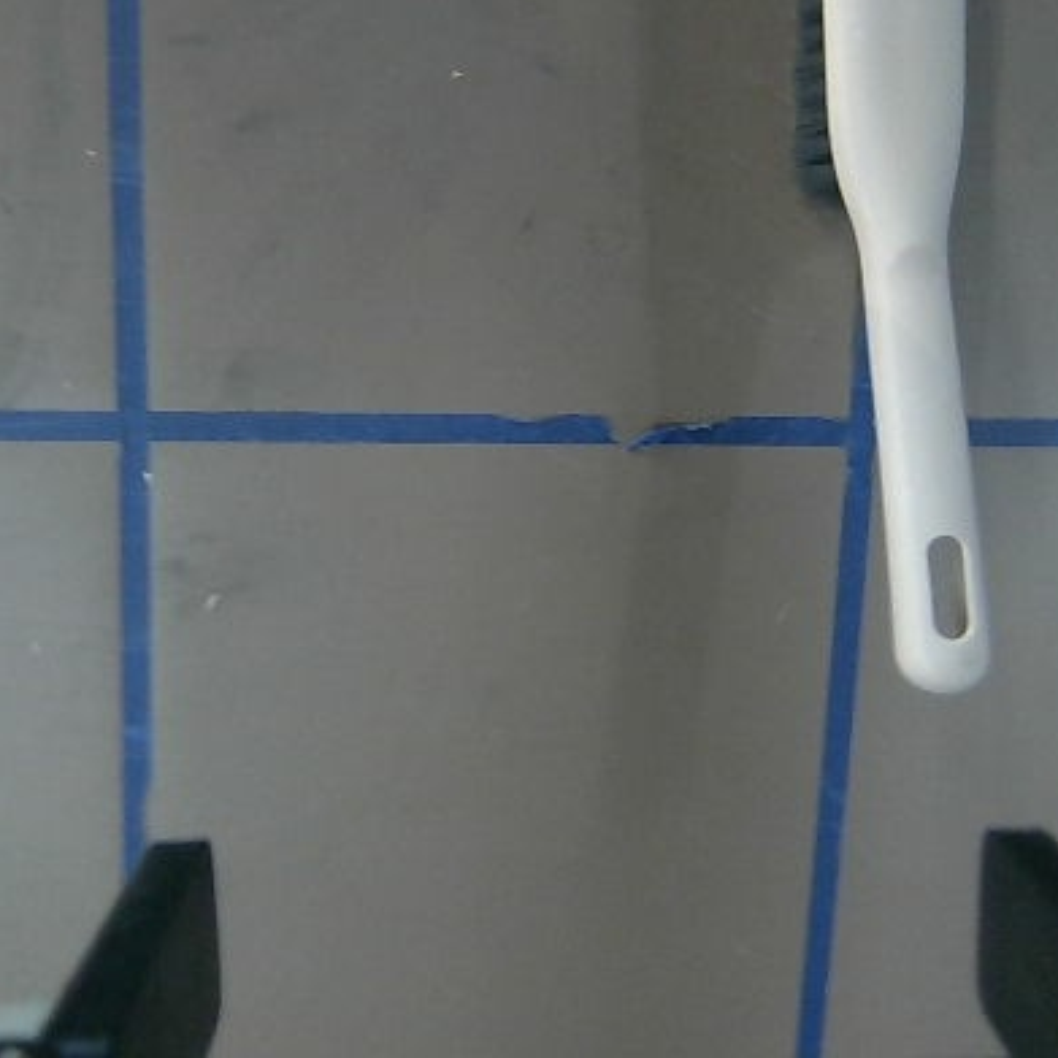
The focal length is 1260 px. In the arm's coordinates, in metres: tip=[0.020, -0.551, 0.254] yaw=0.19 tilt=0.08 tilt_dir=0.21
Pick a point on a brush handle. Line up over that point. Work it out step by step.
Brush handle: at (934, 556)
Going straight down, the gripper lands at: (480, 513)
Offset right in the image ≈ 0.127 m
Offset up in the image ≈ -0.007 m
Image right, in the arm's axes = (cos(yaw), sin(yaw)) = (cos(0.19), sin(0.19)) = (0.982, 0.189)
Image up, in the arm's axes = (-sin(yaw), cos(yaw)) = (-0.189, 0.982)
Move = offset right × image right + offset up × image up = 0.127 × (0.982, 0.189) + (-0.007) × (-0.189, 0.982) = (0.126, 0.017) m
Goal = tip + move = (0.020, -0.551) + (0.126, 0.017) = (0.146, -0.534) m
Distance to move = √(0.126² + 0.017²) = 0.127 m
Lined up before the move (within 0.02 m)? 0.127 ≥ 0.02, so no
